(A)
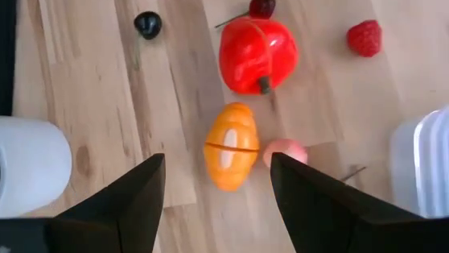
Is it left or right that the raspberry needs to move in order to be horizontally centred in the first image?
Left

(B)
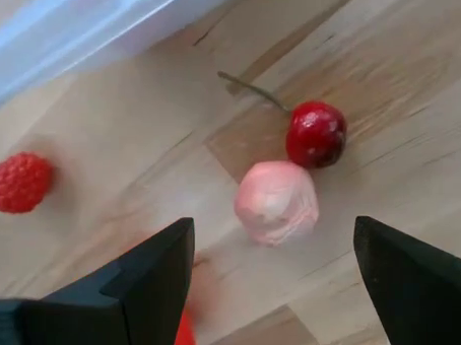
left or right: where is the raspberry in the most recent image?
Left

